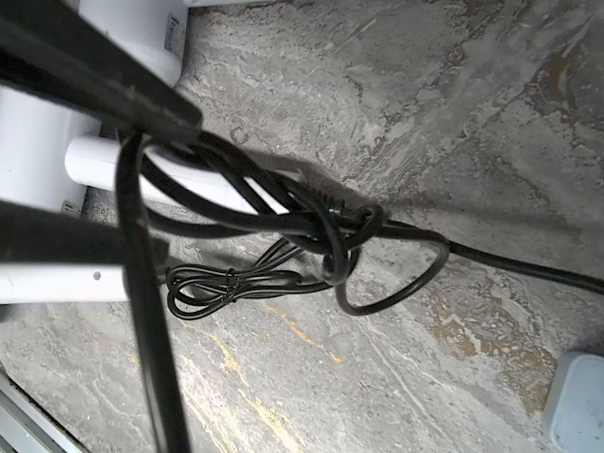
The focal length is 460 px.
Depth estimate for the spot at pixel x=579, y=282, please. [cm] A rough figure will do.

26 cm

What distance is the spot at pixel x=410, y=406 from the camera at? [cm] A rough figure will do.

27 cm

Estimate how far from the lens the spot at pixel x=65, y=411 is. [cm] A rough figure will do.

32 cm

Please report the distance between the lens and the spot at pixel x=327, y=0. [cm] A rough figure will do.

32 cm

